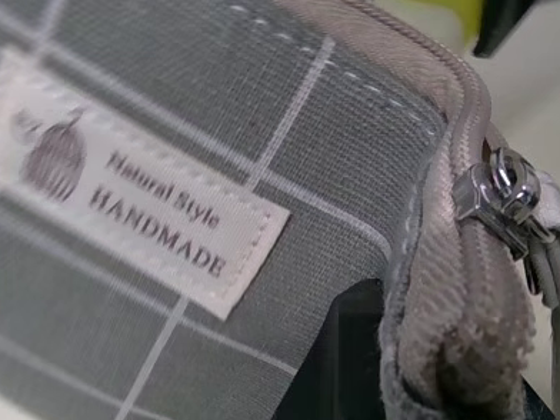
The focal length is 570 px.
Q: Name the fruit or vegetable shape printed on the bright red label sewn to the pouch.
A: The label is off-white, not red; it shows a striped, pumpkin-like shape.
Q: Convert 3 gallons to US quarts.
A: 12 quarts
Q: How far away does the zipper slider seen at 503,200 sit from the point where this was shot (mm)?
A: roughly 64 millimeters
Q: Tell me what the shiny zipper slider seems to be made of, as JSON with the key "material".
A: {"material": "metal"}
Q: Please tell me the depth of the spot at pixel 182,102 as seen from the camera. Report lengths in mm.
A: roughly 94 millimeters
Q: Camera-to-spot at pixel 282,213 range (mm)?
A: roughly 95 millimeters
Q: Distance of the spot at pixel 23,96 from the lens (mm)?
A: roughly 102 millimeters
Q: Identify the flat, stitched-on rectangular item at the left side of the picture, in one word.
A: Label
